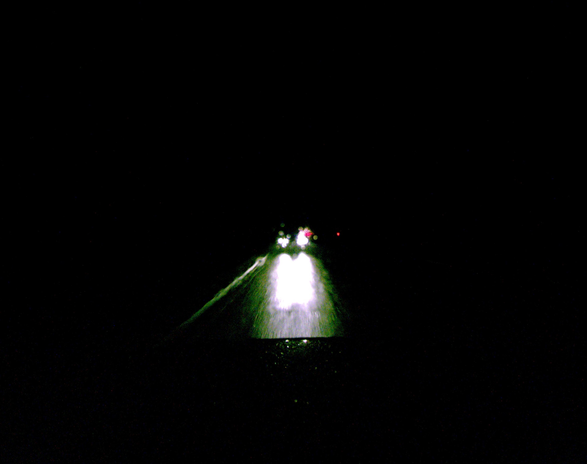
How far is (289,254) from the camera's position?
1507cm

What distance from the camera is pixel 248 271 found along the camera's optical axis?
8483 mm

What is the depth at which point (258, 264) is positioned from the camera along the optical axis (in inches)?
412

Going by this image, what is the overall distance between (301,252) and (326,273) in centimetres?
923

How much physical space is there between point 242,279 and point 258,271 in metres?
1.95

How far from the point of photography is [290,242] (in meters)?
17.2

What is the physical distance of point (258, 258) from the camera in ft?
41.4

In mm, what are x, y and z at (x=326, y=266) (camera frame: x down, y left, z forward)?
(1503, -1472, 9610)

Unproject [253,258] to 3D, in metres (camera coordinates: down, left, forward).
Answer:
(1.47, 2.53, 12.59)

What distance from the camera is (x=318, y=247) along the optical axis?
20668mm

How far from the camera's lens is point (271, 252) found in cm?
1592

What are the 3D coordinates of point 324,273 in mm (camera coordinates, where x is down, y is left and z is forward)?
(1529, -1190, 8108)

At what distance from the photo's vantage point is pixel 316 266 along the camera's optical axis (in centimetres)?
962

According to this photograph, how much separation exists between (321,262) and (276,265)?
239cm

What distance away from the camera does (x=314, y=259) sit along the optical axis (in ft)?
39.6
